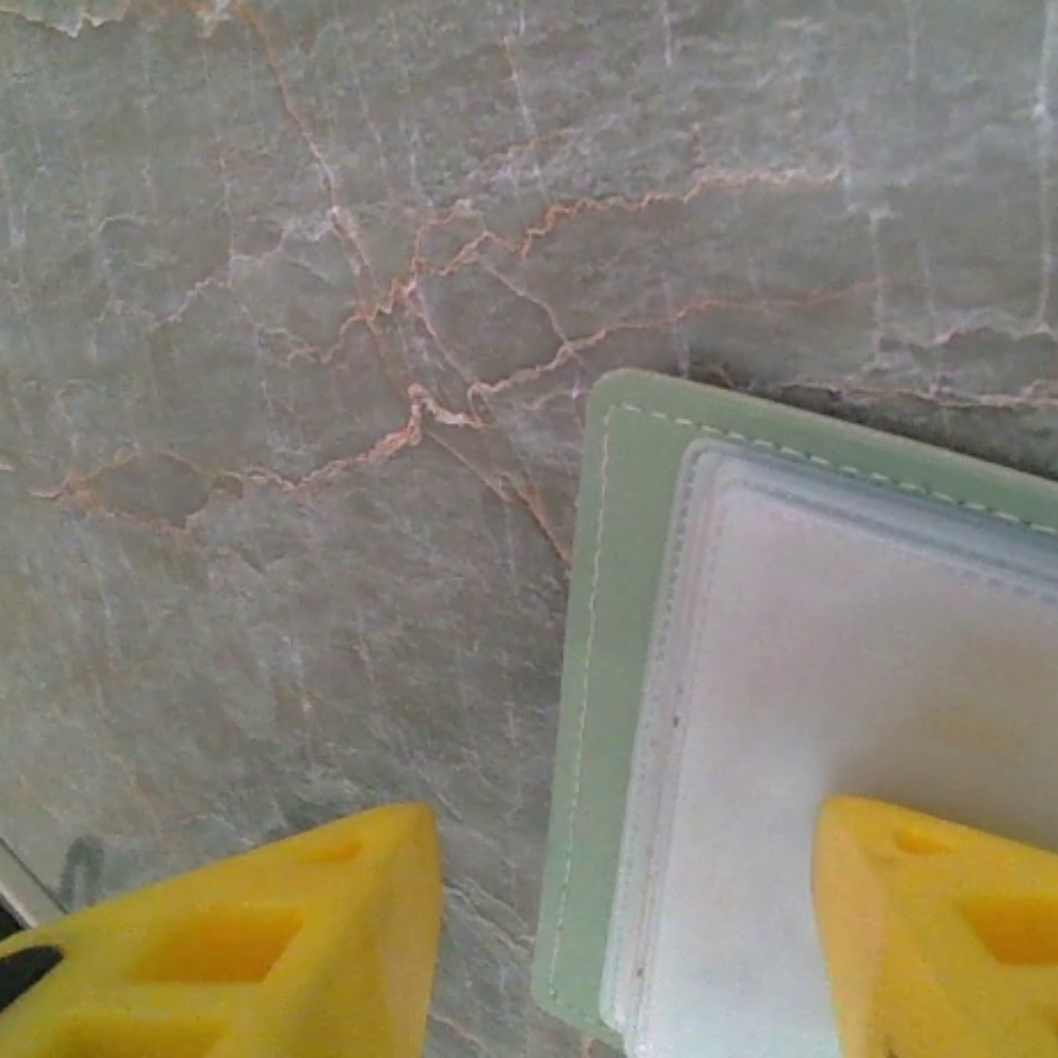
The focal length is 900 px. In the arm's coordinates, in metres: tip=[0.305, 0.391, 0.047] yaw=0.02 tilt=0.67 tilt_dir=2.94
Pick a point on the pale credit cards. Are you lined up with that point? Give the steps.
Pale credit cards: pixel (976, 692)
Going straight down, the gripper lands at: (708, 763)
Gap right in the image ≈ 0.029 m
Gap up in the image ≈ 0.020 m
Image right, in the arm's axes = (cos(yaw), sin(yaw)) = (cos(0.02), sin(0.02)) = (1.000, 0.020)
Image up, in the arm's axes = (-sin(yaw), cos(yaw)) = (-0.020, 1.000)
Move = gap right × image right + gap up × image up = 0.029 × (1.000, 0.020) + 0.020 × (-0.020, 1.000) = (0.029, 0.021) m
Goal = tip + move = (0.305, 0.391) + (0.029, 0.021) = (0.334, 0.412) m
Length of the move = √(0.029² + 0.021²) = 0.036 m
Lined up (within 0.02 m)? 0.036 ≥ 0.02, so no
